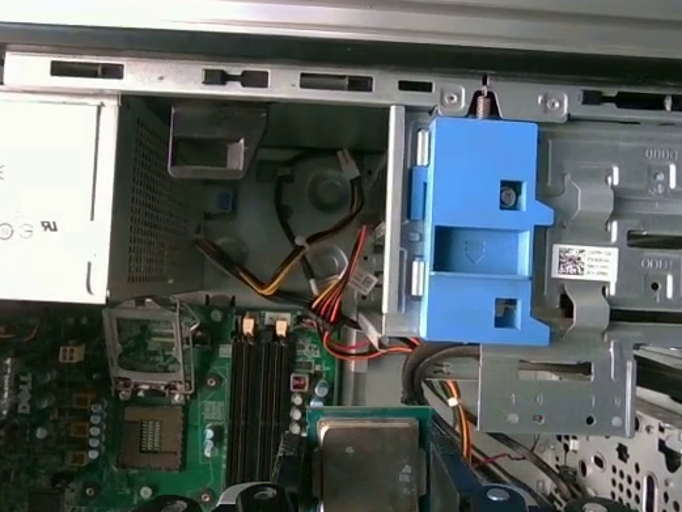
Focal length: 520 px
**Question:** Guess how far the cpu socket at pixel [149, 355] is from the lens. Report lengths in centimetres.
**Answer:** 33.1 centimetres.

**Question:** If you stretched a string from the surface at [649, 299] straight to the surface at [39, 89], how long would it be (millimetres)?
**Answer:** 244 millimetres.

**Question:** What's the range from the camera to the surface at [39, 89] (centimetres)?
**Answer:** 19.1 centimetres.

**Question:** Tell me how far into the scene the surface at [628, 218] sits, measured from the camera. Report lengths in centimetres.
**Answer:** 19.8 centimetres.

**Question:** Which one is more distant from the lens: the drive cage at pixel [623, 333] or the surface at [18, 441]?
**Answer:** The surface at [18, 441].

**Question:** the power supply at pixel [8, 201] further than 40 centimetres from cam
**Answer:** No.

